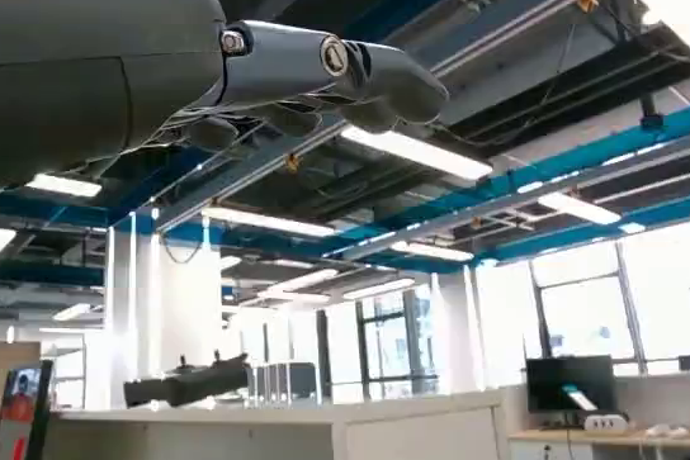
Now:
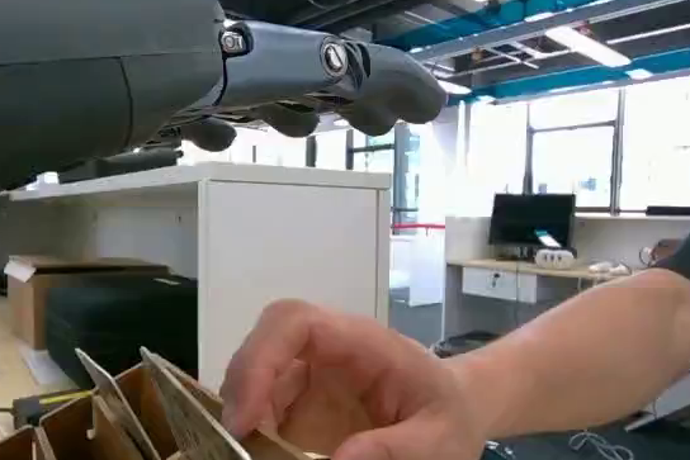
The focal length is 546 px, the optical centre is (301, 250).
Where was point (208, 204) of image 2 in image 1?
[346, 448]
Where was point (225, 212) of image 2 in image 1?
[361, 455]
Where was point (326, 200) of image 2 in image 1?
[449, 428]
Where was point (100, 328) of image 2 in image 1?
out of view
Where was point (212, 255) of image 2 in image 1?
out of view
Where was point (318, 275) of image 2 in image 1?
out of view
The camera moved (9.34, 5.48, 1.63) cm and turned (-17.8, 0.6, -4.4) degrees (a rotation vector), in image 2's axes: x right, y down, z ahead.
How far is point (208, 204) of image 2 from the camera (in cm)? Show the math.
Match in image 1: (346, 448)
Lens distortion: small
Without the rotation = (346, 448) rotated by (17.8, -0.6, 4.4) degrees = (330, 273)
Shift in x = 330 - 208 = 122 px
Pixels from centre = 330 - 301 = 29 px
Depth = (focal length * move right - pixels from centre * move ahead) / shift = (546 * 9.34 - 29 * 1.63) / 122 = (5099.64 - 47.27) / 122 = 5052.37 / 122 = 41.4 cm
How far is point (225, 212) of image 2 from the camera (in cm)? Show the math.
Match in image 1: (361, 455)
Lens distortion: small
Without the rotation = (361, 455) rotated by (17.8, -0.6, 4.4) degrees = (343, 280)
Shift in x = 343 - 225 = 118 px
Pixels from centre = 343 - 301 = 42 px
Depth = (focal length * move right - pixels from centre * move ahead) / shift = (546 * 9.34 - 42 * 1.63) / 118 = (5099.64 - 68.46) / 118 = 5031.18 / 118 = 42.6 cm
